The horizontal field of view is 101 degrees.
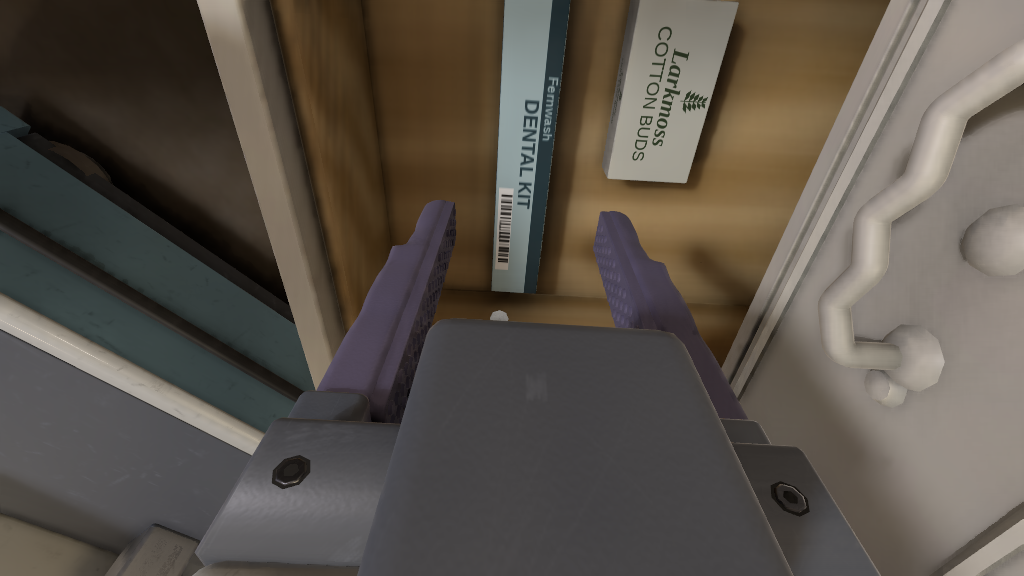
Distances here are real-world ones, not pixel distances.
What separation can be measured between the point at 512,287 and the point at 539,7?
0.154 metres

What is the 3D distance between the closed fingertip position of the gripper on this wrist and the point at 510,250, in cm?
9.7

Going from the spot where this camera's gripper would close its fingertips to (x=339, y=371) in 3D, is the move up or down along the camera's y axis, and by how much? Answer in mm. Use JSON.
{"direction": "down", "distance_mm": 41}

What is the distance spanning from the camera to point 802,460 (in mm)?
63

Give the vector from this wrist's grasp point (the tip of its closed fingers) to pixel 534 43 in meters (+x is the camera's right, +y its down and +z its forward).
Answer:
(0.005, -0.091, 0.034)

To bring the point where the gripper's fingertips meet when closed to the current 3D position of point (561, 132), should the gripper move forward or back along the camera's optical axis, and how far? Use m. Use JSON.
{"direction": "forward", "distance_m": 0.078}

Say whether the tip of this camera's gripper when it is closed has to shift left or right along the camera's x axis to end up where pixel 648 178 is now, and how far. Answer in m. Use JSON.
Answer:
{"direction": "right", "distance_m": 0.071}

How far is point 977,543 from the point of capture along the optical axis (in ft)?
0.305

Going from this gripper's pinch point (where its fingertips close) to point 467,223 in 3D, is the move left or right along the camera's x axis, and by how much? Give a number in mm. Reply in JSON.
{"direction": "left", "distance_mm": 35}

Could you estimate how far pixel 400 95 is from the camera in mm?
235

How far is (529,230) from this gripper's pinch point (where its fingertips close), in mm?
90

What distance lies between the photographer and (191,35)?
0.399 metres

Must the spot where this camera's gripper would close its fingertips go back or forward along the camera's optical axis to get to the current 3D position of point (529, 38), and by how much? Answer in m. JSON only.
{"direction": "forward", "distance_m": 0.033}

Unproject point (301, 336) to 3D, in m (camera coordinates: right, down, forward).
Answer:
(-0.103, 0.024, 0.208)

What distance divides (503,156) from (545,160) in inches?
0.91

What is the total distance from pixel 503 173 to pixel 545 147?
0.027 m

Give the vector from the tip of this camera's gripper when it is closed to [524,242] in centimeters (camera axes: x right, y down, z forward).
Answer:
(0.2, -0.3, 9.4)

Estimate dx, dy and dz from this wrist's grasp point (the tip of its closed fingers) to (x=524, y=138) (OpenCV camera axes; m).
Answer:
(0.001, -0.055, 0.058)

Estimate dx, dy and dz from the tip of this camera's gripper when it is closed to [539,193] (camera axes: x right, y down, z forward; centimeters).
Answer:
(1.0, -3.0, 7.6)

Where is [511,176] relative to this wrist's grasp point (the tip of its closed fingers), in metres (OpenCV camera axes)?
(-0.006, -0.038, 0.070)
